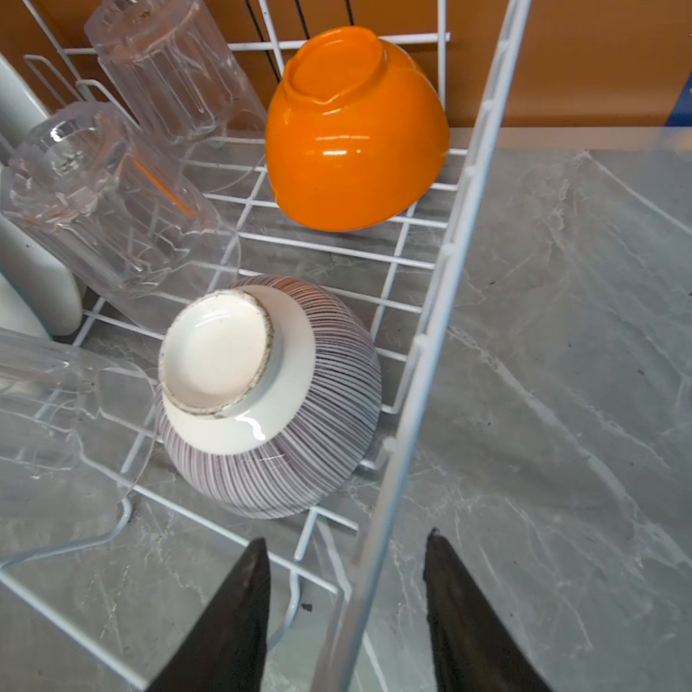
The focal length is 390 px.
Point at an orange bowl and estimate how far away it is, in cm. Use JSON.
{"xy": [358, 126], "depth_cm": 20.3}
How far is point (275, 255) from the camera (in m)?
0.275
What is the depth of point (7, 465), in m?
0.154
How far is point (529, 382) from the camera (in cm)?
19.7
